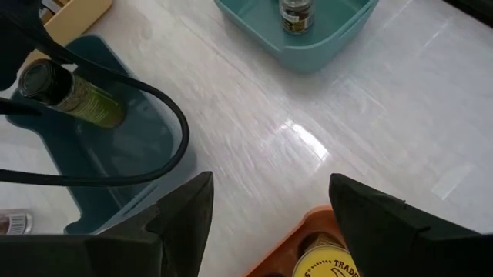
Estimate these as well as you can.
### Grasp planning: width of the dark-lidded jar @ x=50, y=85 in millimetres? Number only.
41

